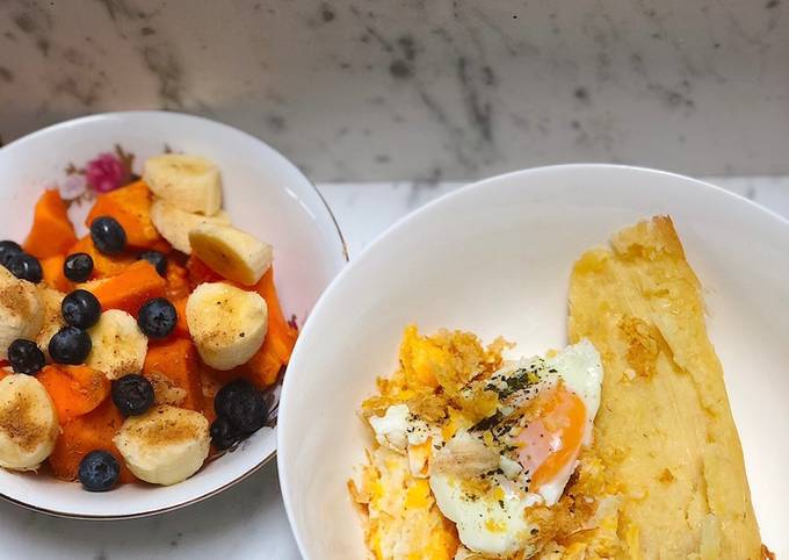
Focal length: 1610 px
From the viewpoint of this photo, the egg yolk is 49cm away.
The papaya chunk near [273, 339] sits 53cm from the camera.
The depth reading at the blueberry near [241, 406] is 52cm.
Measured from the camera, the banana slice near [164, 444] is 50cm away.
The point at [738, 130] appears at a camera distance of 56cm.
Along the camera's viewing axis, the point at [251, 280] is 53cm out.
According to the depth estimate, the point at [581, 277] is 53cm from the camera.
